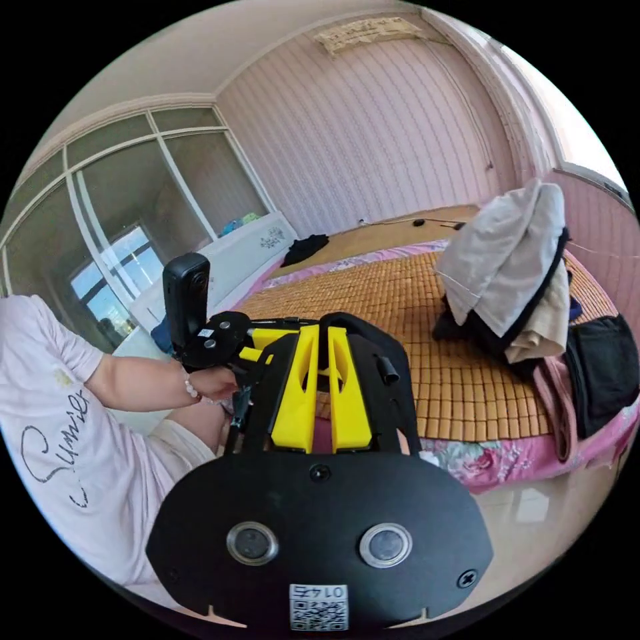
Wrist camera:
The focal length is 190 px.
Question: From this vantage point, how far off is the spot at pixel column 198, row 445?
Answer: The depth is 1.4 feet.

Question: Estimate the distance between the camera and the spot at pixel column 443, row 277.
Answer: Close to 1.3 feet.

Question: The spot at pixel column 385, row 289 and the spot at pixel column 443, row 277: distance?
Answer: approx 1.1 feet

Question: What's the straight distance from the spot at pixel column 332, row 228 over to the spot at pixel column 303, row 231?
Answer: Best guess: 1.3 feet.

Question: Please compute the straight-line distance between the spot at pixel column 198, row 445 and the spot at pixel column 260, row 235.
Answer: I get 6.3 feet.

Question: I'd like the distance from the camera to the spot at pixel column 303, row 231.
Answer: Looks like 7.2 feet.

Question: Depth estimate for the spot at pixel column 260, row 235, please.
Answer: 5.9 feet.

Question: Range to the spot at pixel column 217, row 171?
Answer: Its depth is about 5.1 feet.

